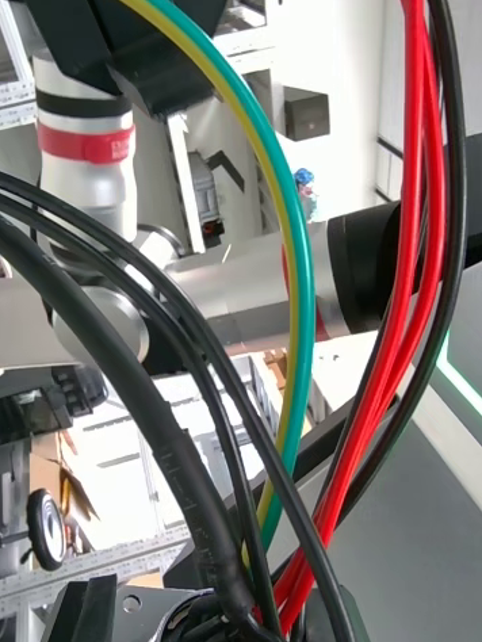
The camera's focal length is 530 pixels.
Question: Is the separation between point column 73, row 53 and the camera under 40 centimetres? Write 1 for yes and 0 for no.
Answer: 1

Question: Is the separation between point column 138, row 57 and the camera under 10 centimetres? Write 1 for yes and 0 for no.
Answer: 0

Question: Is the separation between point column 11, row 484 and the camera under 320 centimetres? Write 1 for yes and 0 for no.
Answer: 1

